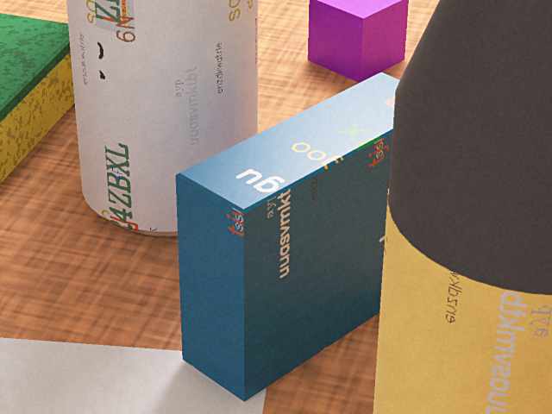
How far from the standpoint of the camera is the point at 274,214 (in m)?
0.362

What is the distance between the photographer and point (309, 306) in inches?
15.49

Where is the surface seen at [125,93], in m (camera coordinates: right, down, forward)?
(-0.048, -0.036, 0.425)

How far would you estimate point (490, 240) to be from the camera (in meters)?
0.242

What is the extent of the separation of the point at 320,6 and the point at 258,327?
21.2 centimetres

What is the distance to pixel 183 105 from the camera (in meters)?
0.427

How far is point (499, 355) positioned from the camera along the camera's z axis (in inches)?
10.02

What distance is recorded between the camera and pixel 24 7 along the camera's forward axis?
0.613 metres

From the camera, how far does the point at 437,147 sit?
24.1 cm

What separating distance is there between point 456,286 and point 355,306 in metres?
0.162

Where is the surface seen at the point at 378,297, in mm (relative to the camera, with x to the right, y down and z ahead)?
(32, 28, 420)

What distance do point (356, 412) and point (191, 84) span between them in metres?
0.117

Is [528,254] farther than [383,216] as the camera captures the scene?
No

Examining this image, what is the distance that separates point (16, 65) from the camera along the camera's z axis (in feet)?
1.643

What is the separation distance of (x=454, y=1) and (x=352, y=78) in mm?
318

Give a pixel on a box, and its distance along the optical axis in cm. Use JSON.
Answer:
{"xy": [285, 239], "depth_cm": 37.1}

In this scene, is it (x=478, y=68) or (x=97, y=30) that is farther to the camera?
(x=97, y=30)

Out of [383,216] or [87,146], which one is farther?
[87,146]
